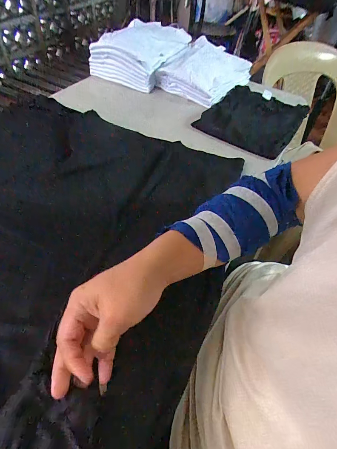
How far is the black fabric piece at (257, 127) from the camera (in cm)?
66.5
